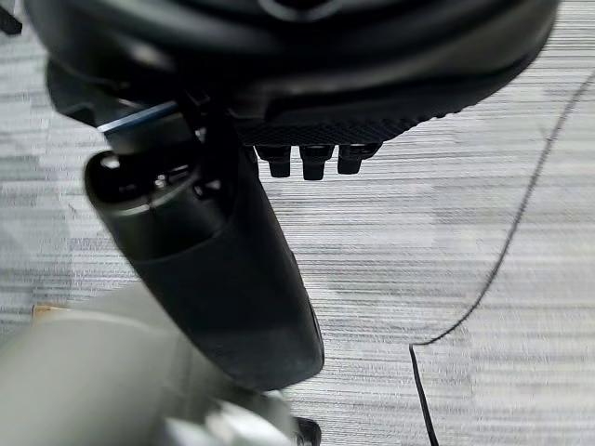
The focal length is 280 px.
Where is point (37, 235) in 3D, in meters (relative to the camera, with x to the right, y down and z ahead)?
(-0.685, 0.012, 0.736)

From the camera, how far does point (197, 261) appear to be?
6.1 cm

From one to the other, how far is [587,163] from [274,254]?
845 mm

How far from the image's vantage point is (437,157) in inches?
25.68

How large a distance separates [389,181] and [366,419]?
522 millimetres

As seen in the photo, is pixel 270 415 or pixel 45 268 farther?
pixel 45 268

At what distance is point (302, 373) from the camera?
0.103 metres

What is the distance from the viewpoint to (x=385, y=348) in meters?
0.605

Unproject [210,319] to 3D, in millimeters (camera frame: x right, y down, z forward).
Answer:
(-22, 22, 71)

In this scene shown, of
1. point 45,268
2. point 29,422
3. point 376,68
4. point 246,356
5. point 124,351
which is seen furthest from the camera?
point 45,268

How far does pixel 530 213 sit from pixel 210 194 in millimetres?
760

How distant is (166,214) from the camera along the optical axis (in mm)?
54

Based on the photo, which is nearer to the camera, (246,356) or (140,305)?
(246,356)

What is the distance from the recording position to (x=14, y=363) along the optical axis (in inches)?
6.51

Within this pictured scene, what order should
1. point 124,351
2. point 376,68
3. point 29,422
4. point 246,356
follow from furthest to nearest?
point 124,351
point 29,422
point 246,356
point 376,68

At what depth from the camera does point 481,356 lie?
0.583 m

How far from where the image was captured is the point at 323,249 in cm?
65.4

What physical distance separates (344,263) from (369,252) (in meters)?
0.062

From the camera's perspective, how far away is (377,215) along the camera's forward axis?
650 mm

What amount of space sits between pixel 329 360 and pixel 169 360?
50.4cm

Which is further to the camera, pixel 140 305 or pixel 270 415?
pixel 140 305

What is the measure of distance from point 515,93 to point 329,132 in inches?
32.00

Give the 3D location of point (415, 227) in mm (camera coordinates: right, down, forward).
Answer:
(267, -9, 636)
